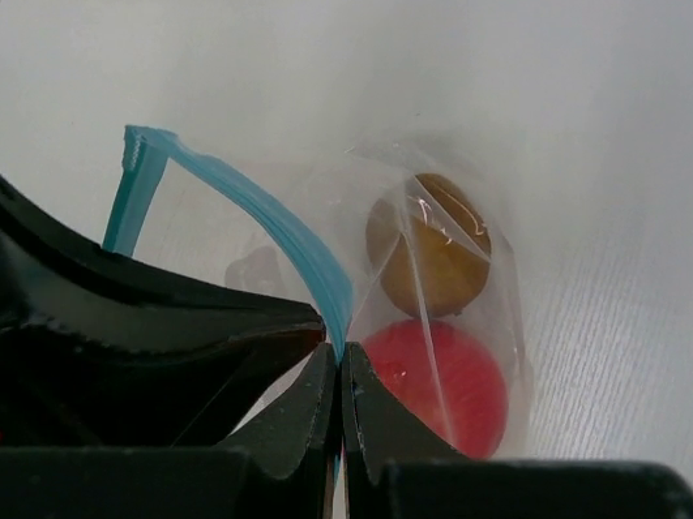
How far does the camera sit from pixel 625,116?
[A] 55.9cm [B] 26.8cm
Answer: B
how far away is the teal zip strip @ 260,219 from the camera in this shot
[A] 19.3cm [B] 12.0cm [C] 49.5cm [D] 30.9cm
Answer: D
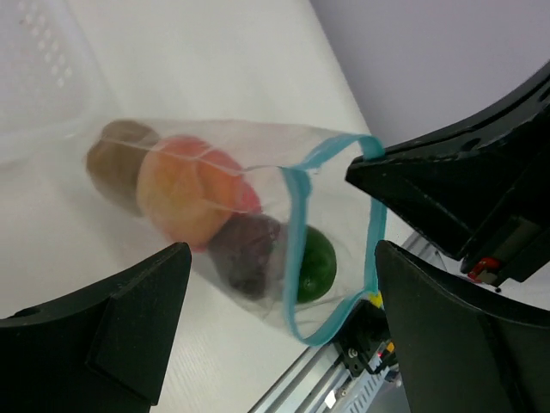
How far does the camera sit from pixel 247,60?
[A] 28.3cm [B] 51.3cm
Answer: B
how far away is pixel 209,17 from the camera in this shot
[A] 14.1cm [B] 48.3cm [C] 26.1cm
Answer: B
